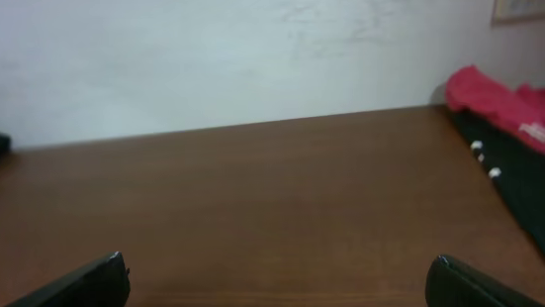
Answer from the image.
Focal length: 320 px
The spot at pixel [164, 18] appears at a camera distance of 558 mm.
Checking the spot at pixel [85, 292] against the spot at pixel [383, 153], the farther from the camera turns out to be the spot at pixel [383, 153].
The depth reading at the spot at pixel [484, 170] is 396 mm.
